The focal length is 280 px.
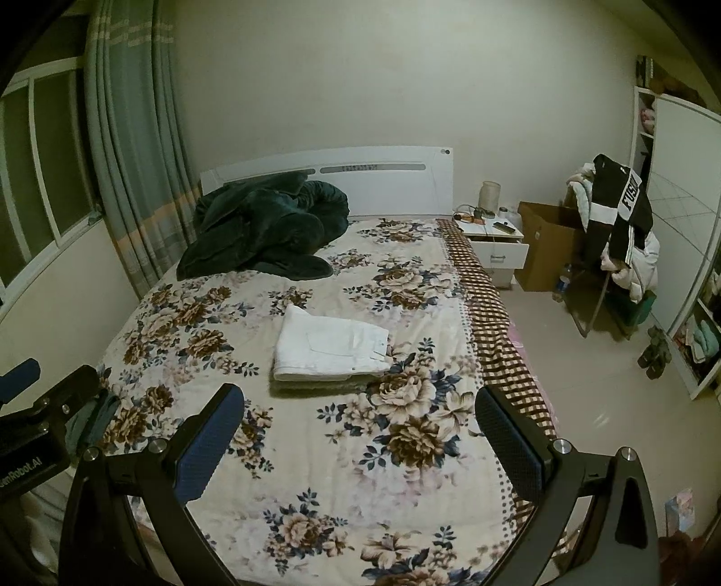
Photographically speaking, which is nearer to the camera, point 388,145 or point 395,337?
point 395,337

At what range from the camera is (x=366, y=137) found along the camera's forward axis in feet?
5.029

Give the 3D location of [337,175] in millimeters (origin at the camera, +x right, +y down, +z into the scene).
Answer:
(-134, -869, 1663)

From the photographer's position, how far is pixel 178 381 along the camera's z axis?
78.1 cm

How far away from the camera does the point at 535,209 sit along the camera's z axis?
1752 mm

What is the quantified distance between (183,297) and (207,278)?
0.169 meters

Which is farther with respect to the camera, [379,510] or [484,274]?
[484,274]

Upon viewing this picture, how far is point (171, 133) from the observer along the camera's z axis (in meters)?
1.315

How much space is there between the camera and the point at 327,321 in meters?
0.828

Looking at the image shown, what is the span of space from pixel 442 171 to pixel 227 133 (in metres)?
1.516

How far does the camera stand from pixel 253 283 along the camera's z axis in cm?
120.2

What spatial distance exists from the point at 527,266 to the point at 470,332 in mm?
1292

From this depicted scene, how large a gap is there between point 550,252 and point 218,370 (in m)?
2.051

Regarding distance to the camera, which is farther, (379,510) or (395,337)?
(395,337)

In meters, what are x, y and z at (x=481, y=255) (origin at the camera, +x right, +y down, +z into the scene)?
(0.770, -0.328, 1.591)

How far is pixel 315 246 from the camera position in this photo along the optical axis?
1.304 m

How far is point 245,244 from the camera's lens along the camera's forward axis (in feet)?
4.015

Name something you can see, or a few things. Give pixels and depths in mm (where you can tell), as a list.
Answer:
- floral bed cover (361,473): 571 mm
- bluish denim garment (93,419)
